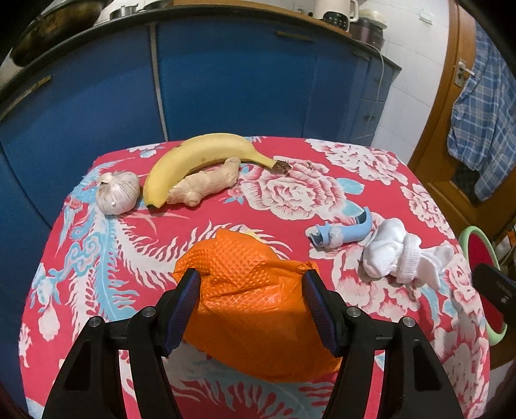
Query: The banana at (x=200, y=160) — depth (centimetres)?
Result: 21.3
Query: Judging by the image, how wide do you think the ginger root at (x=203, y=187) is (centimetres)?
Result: 2.6
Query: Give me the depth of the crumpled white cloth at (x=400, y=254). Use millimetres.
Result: 128
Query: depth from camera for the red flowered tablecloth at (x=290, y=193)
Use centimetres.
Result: 20.9
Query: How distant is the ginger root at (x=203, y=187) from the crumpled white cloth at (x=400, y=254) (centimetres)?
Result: 18.7
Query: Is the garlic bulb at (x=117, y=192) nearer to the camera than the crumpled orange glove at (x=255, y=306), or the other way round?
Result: crumpled orange glove
